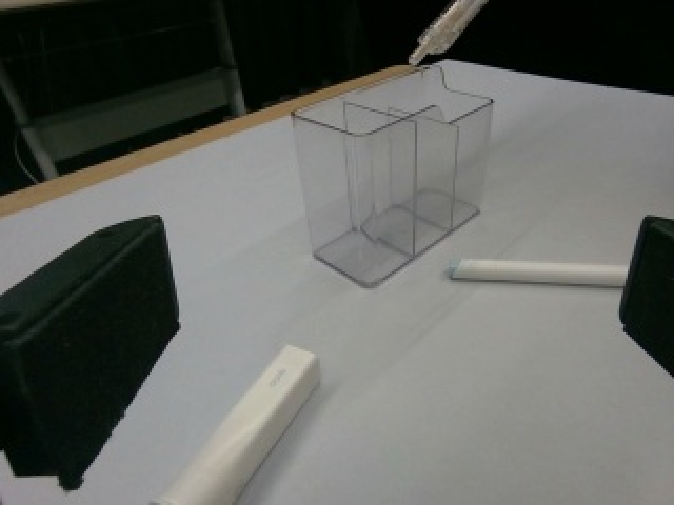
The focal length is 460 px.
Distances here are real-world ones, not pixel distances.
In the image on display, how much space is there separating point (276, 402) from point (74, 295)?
15.0cm

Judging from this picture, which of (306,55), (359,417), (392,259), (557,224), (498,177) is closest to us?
(359,417)

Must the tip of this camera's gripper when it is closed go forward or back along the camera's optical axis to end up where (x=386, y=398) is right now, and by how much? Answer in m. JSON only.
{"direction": "forward", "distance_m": 0.110}

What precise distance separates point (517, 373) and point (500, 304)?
0.171 feet

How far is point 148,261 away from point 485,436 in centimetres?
17.5

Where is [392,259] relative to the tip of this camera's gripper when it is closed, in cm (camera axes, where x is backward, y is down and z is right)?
(-17.9, -0.2, 1.9)

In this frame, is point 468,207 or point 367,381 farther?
point 468,207

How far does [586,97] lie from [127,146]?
1.584 m

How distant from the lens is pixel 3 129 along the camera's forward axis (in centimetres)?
144.4

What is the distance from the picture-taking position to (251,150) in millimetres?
482

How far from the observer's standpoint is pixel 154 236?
0.269ft

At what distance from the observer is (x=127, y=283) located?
0.074 meters

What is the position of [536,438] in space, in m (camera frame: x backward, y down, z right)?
(-0.196, 0.082, 0.088)

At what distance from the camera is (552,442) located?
0.635 feet

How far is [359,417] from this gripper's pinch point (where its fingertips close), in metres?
0.125

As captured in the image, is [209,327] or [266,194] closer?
[209,327]

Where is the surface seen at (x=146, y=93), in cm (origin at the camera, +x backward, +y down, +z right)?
(-163.5, -56.0, -66.8)

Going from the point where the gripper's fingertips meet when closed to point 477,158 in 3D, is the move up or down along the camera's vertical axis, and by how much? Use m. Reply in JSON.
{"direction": "up", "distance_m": 0.071}

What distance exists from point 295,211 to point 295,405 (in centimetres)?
19.4

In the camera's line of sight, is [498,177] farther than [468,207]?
Yes

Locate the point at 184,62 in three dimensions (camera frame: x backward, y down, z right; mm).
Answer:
(-1723, -711, -566)

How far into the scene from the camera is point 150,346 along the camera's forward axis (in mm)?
80

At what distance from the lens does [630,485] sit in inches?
6.94

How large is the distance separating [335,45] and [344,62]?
0.077 metres

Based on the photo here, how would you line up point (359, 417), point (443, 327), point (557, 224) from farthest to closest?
point (557, 224)
point (443, 327)
point (359, 417)

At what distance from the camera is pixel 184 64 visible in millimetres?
1723

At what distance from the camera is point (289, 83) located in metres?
2.038
